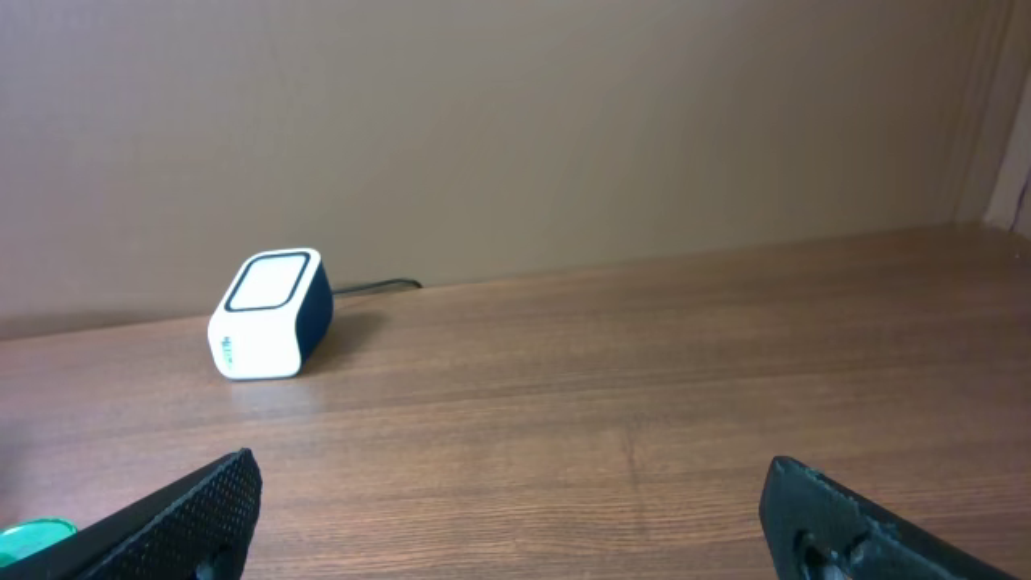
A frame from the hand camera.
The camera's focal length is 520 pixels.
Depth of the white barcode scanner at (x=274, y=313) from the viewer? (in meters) 0.482
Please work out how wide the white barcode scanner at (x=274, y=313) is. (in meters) 0.113
